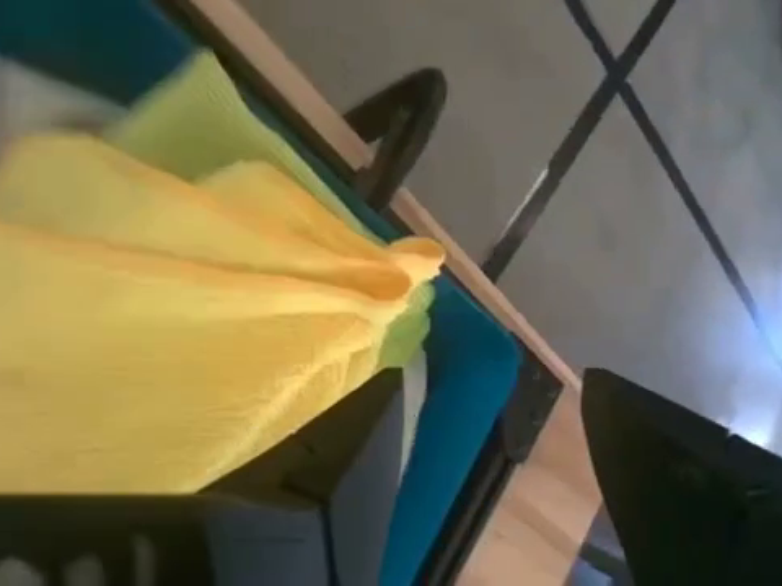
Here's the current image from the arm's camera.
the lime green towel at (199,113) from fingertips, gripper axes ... Left 0.093 m, up 0.051 m and forward 0.093 m.
